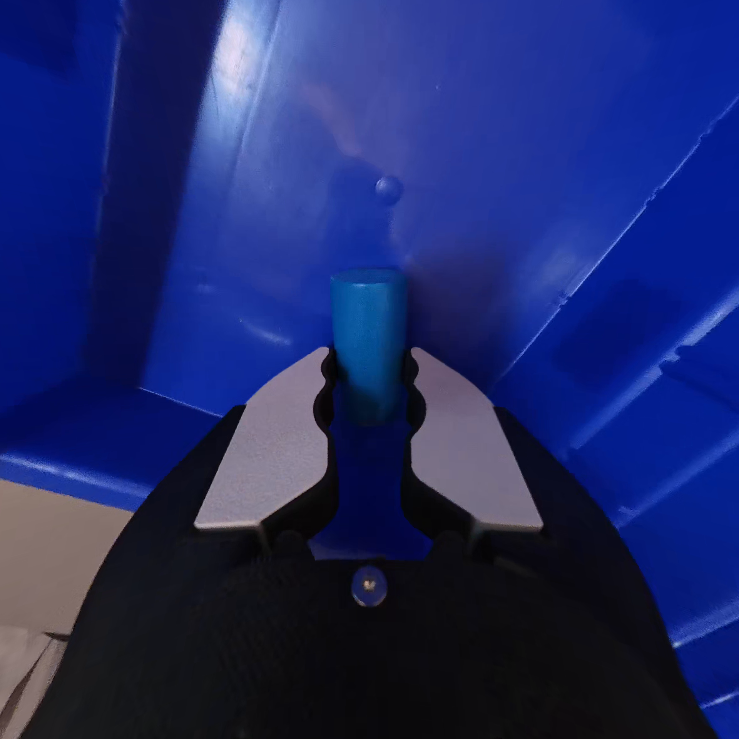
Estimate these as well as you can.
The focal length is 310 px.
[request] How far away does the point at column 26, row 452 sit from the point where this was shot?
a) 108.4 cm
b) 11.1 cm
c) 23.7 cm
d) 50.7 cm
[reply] b
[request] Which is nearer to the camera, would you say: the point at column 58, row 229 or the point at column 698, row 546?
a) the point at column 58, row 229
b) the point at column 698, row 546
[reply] b
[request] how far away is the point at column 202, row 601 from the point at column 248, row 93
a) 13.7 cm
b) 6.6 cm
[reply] a
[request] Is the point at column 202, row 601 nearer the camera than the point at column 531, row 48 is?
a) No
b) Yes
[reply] b
